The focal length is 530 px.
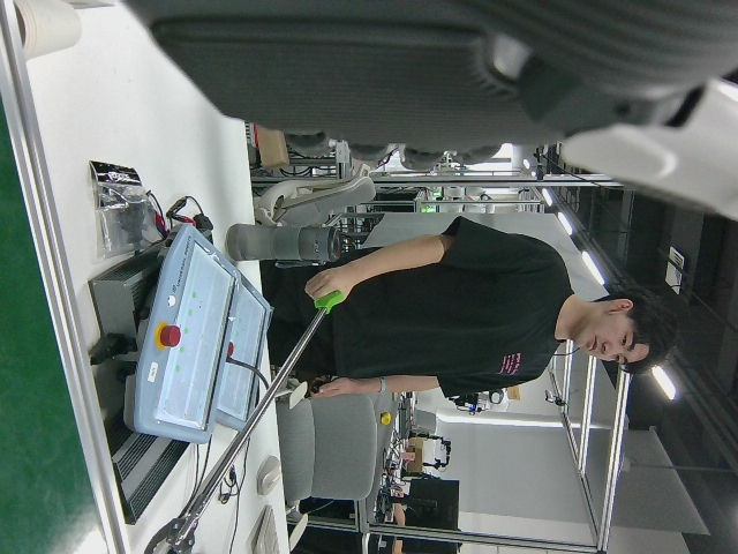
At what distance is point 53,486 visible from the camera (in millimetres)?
302

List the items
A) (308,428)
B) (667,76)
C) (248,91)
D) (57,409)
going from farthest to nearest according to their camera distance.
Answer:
(308,428)
(57,409)
(248,91)
(667,76)

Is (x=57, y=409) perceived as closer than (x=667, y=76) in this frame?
No

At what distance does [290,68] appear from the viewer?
90mm

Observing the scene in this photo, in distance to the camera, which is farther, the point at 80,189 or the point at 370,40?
the point at 80,189

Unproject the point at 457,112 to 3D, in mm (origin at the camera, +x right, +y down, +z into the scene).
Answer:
(16, -30, 97)

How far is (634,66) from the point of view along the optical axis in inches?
2.89

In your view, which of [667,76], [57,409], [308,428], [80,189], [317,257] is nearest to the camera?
[667,76]

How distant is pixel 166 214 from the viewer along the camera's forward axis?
2.941ft

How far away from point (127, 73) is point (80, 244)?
27.6 centimetres

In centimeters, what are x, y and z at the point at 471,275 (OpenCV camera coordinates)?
(25.9, 0.1, 137.8)

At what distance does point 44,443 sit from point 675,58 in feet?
1.078

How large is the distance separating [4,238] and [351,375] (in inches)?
48.70

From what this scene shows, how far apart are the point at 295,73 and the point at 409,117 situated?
23 millimetres

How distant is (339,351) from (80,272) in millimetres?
824

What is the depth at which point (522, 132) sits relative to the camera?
0.103 m

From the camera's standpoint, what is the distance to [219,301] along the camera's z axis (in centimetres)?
91.8

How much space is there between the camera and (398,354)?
1420mm

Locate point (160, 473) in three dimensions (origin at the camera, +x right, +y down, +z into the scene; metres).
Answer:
(-0.315, 0.299, 0.800)

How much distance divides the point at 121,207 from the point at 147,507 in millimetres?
438

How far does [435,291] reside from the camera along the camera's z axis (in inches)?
54.36

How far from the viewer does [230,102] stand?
10.3 cm

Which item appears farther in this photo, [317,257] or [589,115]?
[317,257]
